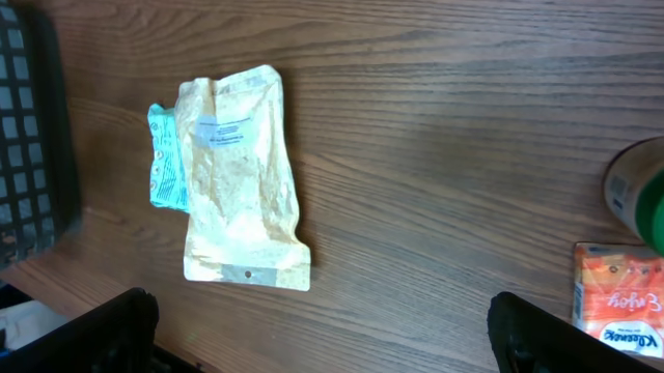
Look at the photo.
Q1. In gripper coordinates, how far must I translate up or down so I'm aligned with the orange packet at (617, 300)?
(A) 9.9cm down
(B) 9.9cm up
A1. A

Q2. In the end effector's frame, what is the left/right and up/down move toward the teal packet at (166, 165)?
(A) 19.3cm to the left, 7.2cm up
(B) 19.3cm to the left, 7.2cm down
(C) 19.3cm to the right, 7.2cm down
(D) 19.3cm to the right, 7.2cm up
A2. B

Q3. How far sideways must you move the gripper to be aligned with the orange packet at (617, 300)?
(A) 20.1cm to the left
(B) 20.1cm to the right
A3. B

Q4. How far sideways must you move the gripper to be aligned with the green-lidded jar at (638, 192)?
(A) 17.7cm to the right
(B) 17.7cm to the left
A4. A

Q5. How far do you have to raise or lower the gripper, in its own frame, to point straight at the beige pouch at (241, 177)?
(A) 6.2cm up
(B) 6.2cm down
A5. B

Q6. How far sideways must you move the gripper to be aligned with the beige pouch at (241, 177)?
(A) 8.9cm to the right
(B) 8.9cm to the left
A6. B

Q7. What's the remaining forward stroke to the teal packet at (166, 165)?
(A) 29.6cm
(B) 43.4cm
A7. A

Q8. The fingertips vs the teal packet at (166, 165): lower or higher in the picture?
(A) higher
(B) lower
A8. B

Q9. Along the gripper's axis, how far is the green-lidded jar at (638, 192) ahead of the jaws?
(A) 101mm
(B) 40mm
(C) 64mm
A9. A

